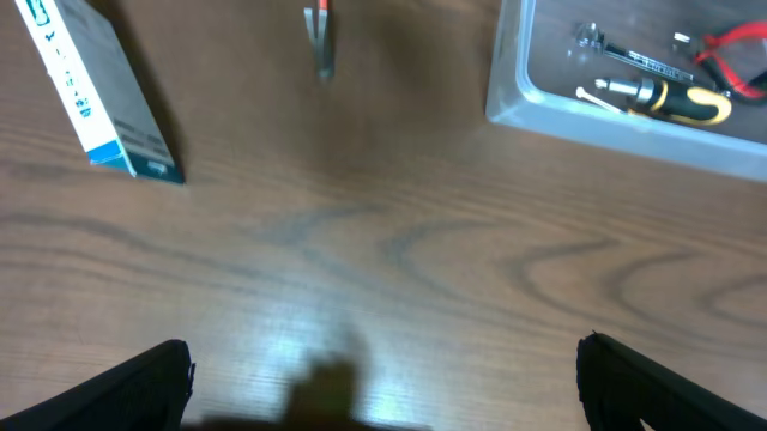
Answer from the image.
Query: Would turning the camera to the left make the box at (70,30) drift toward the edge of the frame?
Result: no
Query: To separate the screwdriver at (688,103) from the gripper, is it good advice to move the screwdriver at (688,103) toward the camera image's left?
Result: no
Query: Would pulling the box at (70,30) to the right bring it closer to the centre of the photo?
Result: yes
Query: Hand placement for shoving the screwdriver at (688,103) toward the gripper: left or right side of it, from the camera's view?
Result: right
